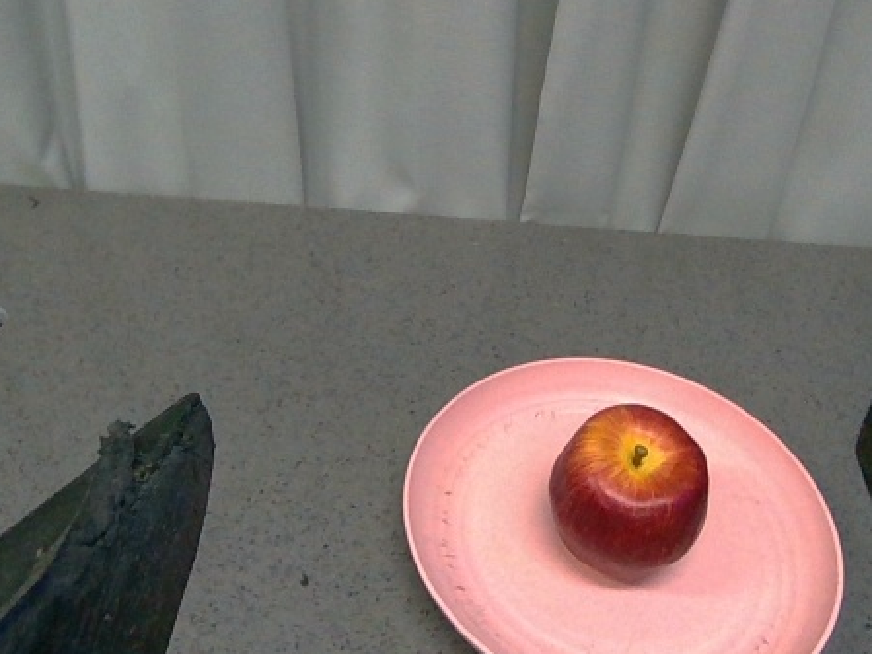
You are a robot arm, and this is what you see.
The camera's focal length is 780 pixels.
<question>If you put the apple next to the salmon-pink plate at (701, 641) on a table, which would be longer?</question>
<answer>the salmon-pink plate</answer>
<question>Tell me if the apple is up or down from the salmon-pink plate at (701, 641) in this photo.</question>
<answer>up</answer>
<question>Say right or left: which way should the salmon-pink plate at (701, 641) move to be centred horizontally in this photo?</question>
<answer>left</answer>
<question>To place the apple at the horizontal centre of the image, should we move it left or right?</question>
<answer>left</answer>
